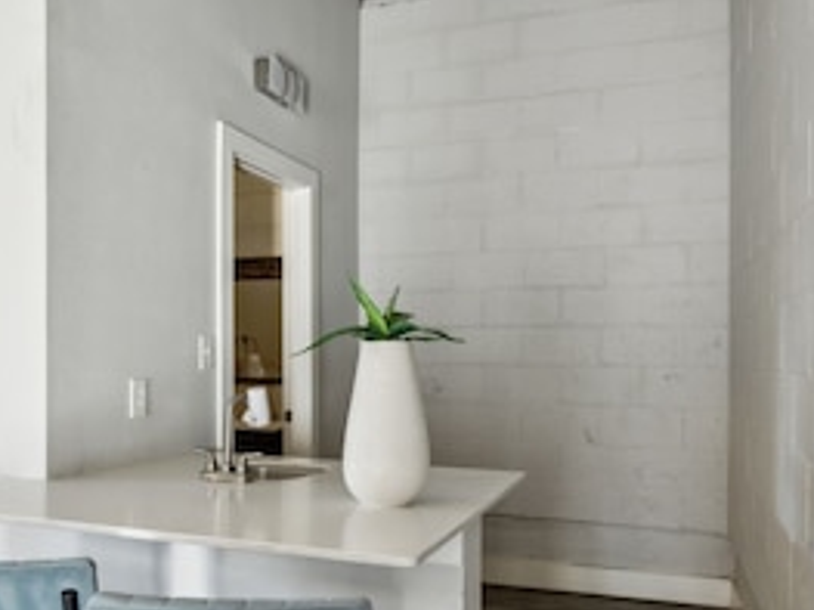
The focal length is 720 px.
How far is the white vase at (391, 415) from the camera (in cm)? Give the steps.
Edges: (384, 340), (384, 509)
Actual size ≈ 35.8 cm
Size in pixels = 509 − 340 = 169 px
Distance = focal length × actual size ÷ size in pixels = 720 × 35.8 ÷ 169 = 152.5 cm
